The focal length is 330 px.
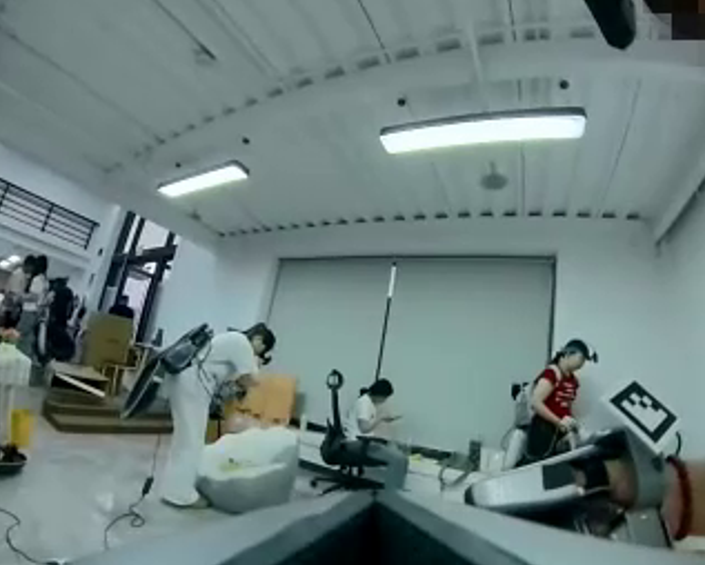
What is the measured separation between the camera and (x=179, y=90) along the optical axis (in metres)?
2.052

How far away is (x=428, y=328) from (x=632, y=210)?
83.42 inches

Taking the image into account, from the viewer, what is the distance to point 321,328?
11.775ft

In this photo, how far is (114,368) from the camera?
3.456 meters

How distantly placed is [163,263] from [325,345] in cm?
315.3

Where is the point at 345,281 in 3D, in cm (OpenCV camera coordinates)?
(-7.3, -1.4, 365.2)

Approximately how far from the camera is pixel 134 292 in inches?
205.06

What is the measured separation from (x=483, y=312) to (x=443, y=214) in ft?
3.282

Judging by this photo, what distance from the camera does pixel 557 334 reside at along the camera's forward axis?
2.445 meters

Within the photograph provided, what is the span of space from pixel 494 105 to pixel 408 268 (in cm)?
182.3

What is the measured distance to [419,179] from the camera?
2.728 metres

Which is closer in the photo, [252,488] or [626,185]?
[252,488]

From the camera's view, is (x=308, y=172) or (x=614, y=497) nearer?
(x=614, y=497)

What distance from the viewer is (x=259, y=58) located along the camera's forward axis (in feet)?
5.924

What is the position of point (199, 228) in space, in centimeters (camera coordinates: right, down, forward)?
(-194.7, -72.5, 414.3)

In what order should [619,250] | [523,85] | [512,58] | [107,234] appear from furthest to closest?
[107,234]
[619,250]
[523,85]
[512,58]

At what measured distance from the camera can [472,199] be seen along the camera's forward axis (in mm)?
2829

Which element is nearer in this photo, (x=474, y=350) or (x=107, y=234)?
(x=474, y=350)

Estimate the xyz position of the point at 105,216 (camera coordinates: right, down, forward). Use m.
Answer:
(-4.792, -1.403, 5.841)

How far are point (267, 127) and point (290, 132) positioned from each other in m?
0.164

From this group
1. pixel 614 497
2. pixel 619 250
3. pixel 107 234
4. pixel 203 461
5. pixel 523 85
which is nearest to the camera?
pixel 614 497

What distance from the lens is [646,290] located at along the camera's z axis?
2.235 m

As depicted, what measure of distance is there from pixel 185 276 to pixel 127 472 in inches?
123.91
